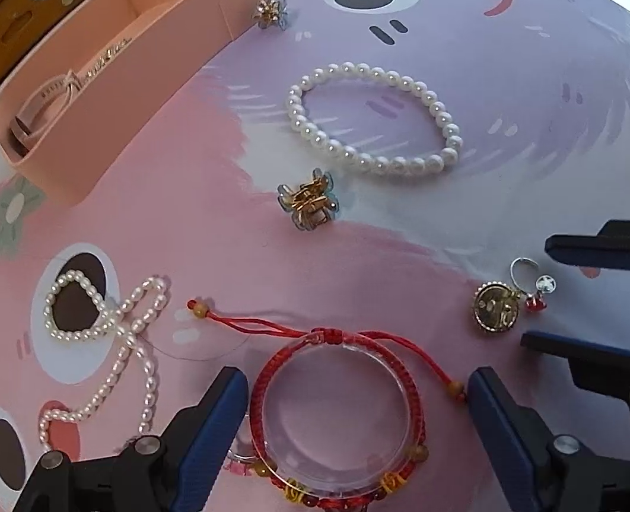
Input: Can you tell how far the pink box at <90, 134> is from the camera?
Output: Looks like 15.3 cm.
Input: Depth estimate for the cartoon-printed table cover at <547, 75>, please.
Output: Looks like 15.9 cm.
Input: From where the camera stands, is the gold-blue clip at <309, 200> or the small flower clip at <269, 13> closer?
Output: The gold-blue clip, by the look of it.
